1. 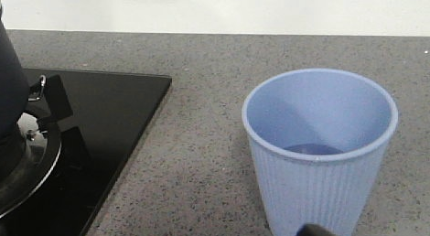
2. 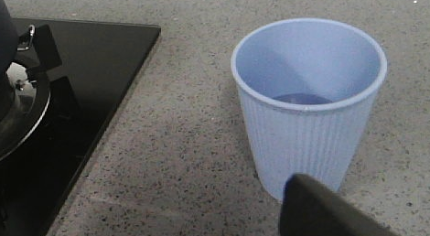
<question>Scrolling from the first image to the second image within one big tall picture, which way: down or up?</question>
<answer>Down</answer>
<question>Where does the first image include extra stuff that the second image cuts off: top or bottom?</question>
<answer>Top</answer>
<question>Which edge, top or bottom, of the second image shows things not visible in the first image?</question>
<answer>Bottom</answer>
